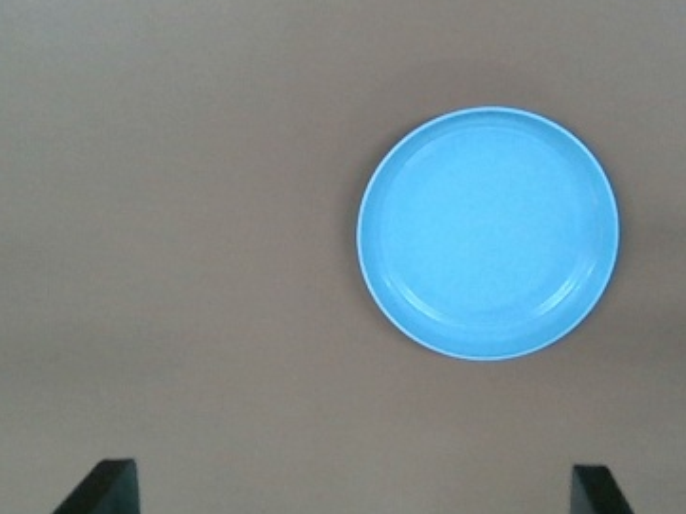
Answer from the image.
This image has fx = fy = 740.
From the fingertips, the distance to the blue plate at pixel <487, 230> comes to 16.6 inches.
